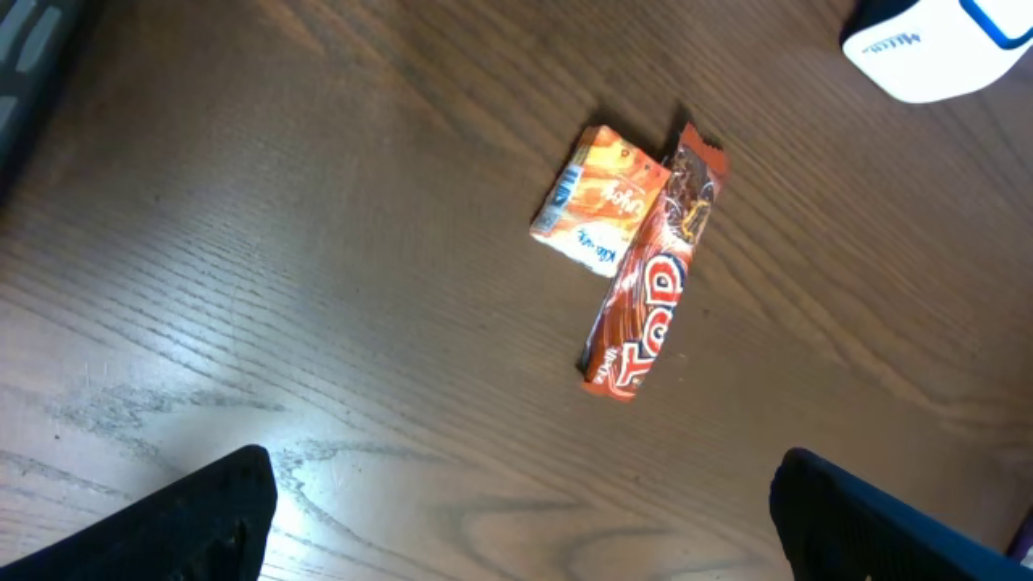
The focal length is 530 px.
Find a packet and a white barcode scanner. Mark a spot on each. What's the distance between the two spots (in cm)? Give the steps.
Packet: pixel (636, 313), depth ≈ 32.8 cm
White barcode scanner: pixel (933, 47), depth ≈ 31.9 cm
Difference in the image plane ≈ 24.5 cm
Depth difference = 32.8 - 31.9 = 0.9 cm
Distance = √(difference in the image plane² + depth difference²) = √(24.5² + 0.9²) = 24.5 cm
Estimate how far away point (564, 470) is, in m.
0.37
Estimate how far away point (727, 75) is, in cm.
33.4
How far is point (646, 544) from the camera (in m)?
0.41
